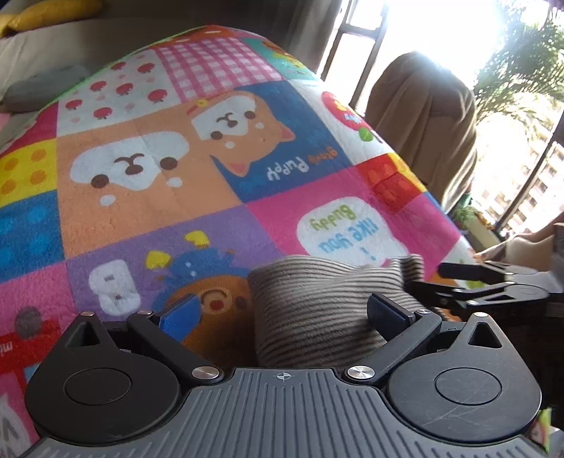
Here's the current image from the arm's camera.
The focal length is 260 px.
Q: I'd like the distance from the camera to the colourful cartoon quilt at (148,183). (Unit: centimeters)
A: 25.6
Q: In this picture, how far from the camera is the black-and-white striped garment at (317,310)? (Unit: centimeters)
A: 13.5
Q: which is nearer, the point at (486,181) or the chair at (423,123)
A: chair at (423,123)
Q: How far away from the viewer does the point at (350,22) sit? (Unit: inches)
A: 88.8
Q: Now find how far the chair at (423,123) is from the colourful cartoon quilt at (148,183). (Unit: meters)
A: 1.061
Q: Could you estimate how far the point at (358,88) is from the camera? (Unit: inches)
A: 93.3
